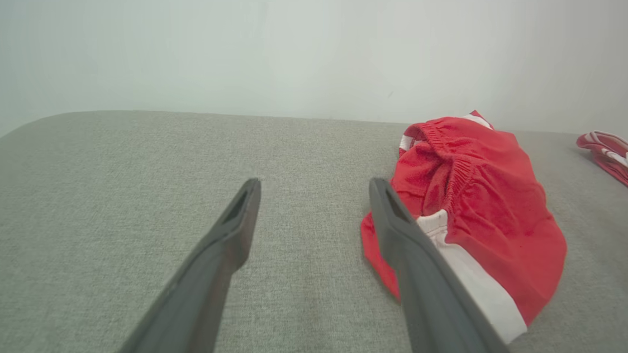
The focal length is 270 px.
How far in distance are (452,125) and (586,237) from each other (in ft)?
0.59

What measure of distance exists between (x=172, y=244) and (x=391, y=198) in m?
0.18

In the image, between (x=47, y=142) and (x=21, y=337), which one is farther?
(x=47, y=142)

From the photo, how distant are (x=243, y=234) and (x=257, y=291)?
123 millimetres

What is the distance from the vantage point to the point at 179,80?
0.52 meters

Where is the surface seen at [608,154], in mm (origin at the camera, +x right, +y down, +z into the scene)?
(445, -33, 388)

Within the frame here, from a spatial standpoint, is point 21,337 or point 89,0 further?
point 89,0

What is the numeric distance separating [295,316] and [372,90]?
504 millimetres

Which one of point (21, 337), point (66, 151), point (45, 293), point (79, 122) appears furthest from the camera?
point (79, 122)

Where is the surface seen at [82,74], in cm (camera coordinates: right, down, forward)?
(-43.6, -19.3, 49.1)

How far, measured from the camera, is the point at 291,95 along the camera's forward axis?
0.56 meters

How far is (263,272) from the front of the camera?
0.655 feet

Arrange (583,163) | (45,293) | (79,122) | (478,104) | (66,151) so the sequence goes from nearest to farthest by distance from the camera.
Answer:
1. (45,293)
2. (66,151)
3. (79,122)
4. (583,163)
5. (478,104)

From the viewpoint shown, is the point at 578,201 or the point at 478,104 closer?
the point at 578,201

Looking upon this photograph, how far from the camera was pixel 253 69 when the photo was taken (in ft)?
1.73

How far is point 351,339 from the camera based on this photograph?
0.569 ft

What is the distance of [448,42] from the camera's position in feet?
1.76

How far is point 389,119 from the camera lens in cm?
61.9

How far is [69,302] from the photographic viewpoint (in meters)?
0.17

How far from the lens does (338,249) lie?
22.3cm

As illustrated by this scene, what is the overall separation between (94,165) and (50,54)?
1.243 ft

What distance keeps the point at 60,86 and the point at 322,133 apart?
527 mm

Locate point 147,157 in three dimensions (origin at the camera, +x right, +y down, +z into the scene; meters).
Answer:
(-0.184, -0.021, 0.293)
